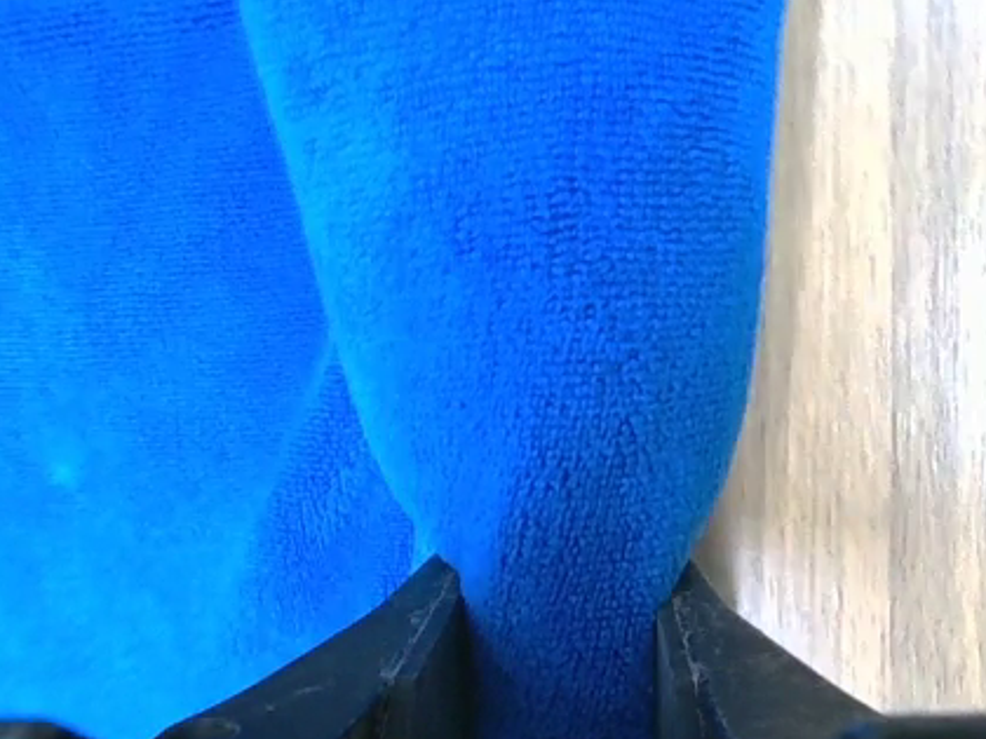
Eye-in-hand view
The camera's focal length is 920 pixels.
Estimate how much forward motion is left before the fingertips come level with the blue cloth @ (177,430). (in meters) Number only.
0.03
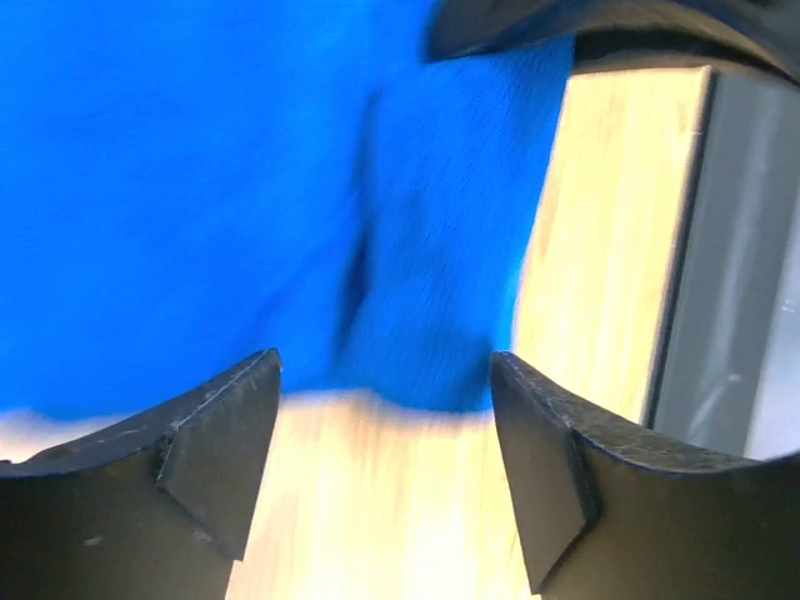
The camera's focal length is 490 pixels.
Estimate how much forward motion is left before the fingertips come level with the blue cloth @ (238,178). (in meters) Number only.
0.06
